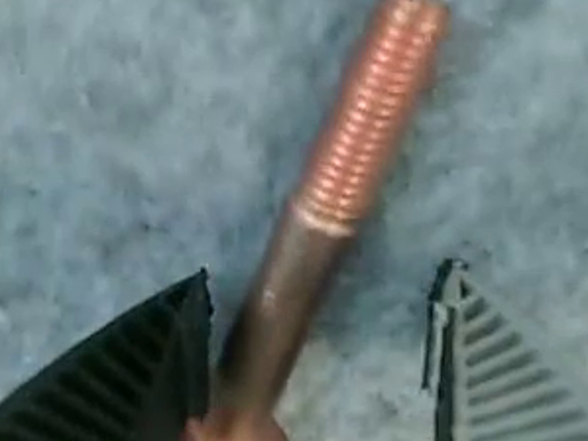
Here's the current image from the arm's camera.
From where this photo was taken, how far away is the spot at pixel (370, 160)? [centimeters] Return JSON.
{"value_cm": 11.1}
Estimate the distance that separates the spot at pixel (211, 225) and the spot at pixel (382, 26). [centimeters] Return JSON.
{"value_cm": 3.6}
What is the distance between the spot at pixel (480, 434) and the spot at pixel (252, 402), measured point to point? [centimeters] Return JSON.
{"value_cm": 3.9}
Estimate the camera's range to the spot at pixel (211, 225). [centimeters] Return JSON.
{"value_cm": 12.1}
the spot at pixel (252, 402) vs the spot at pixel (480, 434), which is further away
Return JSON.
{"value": "spot at pixel (252, 402)"}
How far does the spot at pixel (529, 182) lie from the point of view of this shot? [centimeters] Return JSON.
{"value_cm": 11.8}
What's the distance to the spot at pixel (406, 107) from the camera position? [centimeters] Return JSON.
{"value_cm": 10.8}
